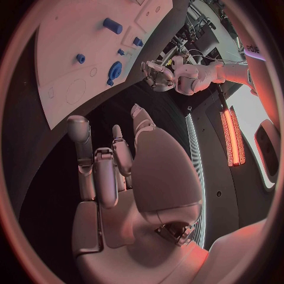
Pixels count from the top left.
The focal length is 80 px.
Input: Which of the two, the spot at pixel x=113, y=83 or the spot at pixel x=190, y=131, is further from the camera?
(1) the spot at pixel x=113, y=83 (2) the spot at pixel x=190, y=131
Output: (2) the spot at pixel x=190, y=131
Input: depth from camera for the spot at pixel x=169, y=112
(1) 1.3m (2) 4.1m (3) 2.8m (4) 1.9m
Output: (4) 1.9m
Input: How far back from the lens is the spot at pixel x=183, y=107?
(1) 8.4m (2) 4.8m (3) 14.7m (4) 2.8m
Output: (4) 2.8m
Input: How distant is the spot at pixel x=169, y=112 from the spot at pixel x=71, y=96?
(1) 0.7m (2) 1.4m (3) 2.1m (4) 1.0m
Output: (3) 2.1m
